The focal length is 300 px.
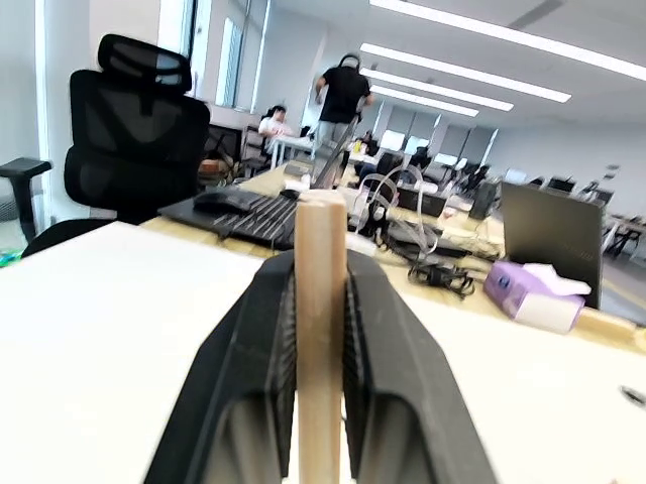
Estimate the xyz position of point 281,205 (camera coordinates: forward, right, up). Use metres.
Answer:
(0.822, -0.111, 0.124)

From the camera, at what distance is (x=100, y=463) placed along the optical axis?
189 mm

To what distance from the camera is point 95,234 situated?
0.466 m

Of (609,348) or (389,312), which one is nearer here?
(389,312)

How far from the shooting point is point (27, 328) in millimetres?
273

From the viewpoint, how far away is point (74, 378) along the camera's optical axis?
0.239 meters

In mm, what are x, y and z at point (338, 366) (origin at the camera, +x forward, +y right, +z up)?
(80, 4, -30)

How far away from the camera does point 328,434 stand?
3.30 inches

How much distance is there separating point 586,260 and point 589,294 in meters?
0.068

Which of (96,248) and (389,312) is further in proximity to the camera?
(96,248)

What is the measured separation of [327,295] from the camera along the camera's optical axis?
76 millimetres

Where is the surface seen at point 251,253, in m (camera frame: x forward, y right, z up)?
(0.538, -0.124, -0.004)

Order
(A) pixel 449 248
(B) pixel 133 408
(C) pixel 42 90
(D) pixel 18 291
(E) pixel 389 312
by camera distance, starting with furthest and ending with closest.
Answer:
1. (C) pixel 42 90
2. (A) pixel 449 248
3. (D) pixel 18 291
4. (B) pixel 133 408
5. (E) pixel 389 312

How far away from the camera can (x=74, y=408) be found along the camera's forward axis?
8.55 inches

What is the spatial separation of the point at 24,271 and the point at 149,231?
0.633 feet

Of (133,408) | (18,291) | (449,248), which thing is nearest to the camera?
(133,408)

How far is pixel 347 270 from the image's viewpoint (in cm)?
7.7

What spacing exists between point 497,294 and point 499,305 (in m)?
0.022

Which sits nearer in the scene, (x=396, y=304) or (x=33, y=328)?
(x=396, y=304)

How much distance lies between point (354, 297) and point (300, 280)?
14 mm

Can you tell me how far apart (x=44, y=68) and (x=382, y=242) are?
1.464 metres

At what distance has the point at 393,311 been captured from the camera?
6.7 cm

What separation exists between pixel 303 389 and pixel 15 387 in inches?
10.46
